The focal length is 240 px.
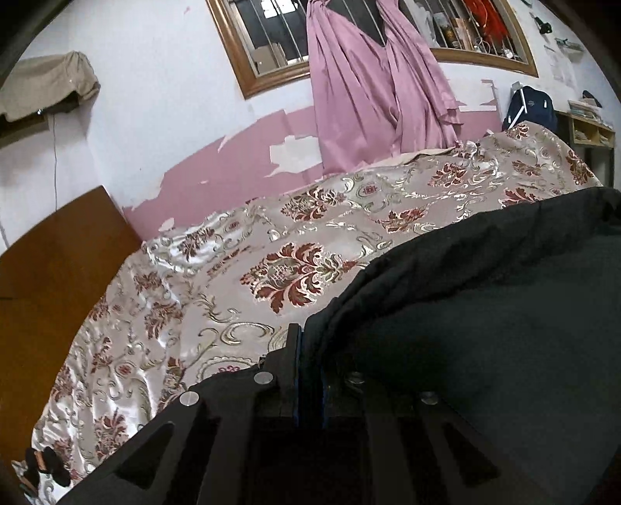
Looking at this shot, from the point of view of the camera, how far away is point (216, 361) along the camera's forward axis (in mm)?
258

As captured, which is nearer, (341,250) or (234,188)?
(341,250)

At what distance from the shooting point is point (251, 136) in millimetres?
882

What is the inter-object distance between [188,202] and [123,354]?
2.606 ft

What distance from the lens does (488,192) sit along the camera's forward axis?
13.94 inches

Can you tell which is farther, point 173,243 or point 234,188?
point 234,188

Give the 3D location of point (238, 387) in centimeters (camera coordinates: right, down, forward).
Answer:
(-2.3, 3.9, 7.0)

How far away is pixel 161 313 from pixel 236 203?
2.139 feet

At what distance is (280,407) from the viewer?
0.065 metres

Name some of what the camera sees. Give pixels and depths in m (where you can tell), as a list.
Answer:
- shiny floral bedspread (233,272): 0.425 m
- large black garment (485,311)
- brown wooden headboard (51,272)

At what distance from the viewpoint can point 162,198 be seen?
1006 millimetres

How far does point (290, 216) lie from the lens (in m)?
0.686

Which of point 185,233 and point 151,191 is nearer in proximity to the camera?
point 185,233

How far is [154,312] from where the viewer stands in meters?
0.582

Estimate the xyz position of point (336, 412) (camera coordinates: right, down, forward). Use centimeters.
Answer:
(0.9, 4.2, 6.2)

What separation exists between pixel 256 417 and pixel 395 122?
3.447ft

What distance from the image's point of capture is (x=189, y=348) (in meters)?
0.299

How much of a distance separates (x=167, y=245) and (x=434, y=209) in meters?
0.944
